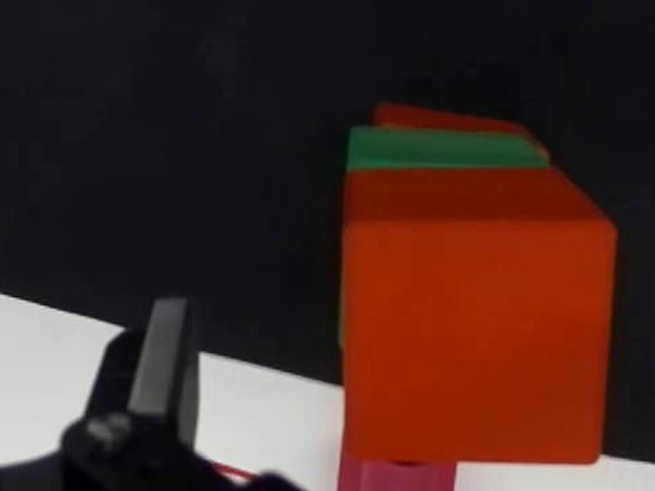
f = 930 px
To remove the top red block at <485, 329> from the shot by discarding one half, left or right, which half goes?
right
Which of the top red block at <485, 329> or the green block at <445, 147> sits with a smaller gap to the image's lower border?
the top red block
